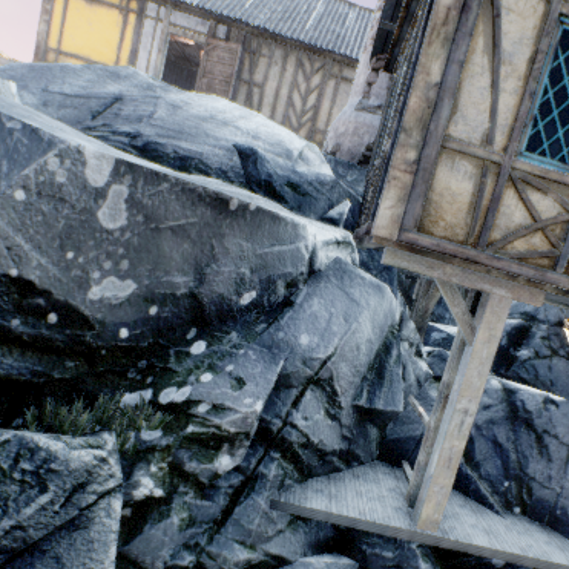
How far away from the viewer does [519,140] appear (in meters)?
4.78

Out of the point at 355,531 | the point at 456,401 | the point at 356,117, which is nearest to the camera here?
the point at 456,401

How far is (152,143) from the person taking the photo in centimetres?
650

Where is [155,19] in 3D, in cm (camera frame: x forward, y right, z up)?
(1703, -379, 803)

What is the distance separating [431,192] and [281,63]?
1345 cm

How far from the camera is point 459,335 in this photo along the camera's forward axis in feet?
18.5

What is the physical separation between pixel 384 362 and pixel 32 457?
14.2 feet

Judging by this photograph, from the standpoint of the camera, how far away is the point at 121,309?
15.0 feet

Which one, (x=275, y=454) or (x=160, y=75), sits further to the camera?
(x=160, y=75)

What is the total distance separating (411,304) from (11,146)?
6683 mm

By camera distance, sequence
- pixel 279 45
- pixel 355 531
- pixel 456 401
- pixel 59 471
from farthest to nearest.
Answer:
pixel 279 45 → pixel 355 531 → pixel 456 401 → pixel 59 471

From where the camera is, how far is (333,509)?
17.3 feet

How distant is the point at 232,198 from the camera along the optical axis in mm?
4880

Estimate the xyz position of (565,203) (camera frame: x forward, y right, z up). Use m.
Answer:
(4.76, 2.85, 0.81)

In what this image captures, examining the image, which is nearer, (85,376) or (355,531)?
(85,376)

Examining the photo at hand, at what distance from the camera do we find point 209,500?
502cm

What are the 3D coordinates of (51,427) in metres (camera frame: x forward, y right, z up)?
(4.41, -1.98, -1.26)

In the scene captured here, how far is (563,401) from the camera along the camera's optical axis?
22.2ft

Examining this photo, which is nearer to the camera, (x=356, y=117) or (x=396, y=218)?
(x=396, y=218)

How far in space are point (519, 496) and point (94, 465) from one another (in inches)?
219

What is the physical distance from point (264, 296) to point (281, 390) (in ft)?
3.48

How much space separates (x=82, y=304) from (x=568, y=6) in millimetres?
5160

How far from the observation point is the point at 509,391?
7.30m
